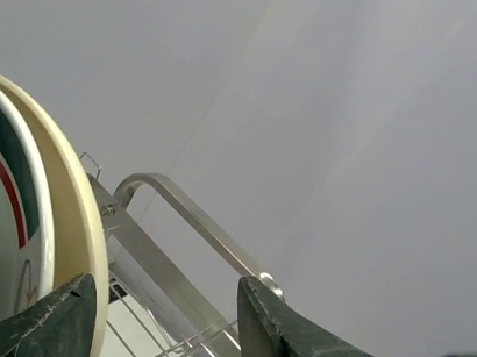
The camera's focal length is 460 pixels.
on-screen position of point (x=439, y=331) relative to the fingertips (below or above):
Below
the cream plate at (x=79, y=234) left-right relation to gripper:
Left
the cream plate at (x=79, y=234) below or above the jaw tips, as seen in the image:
Above
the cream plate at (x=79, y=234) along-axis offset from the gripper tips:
1.8 cm
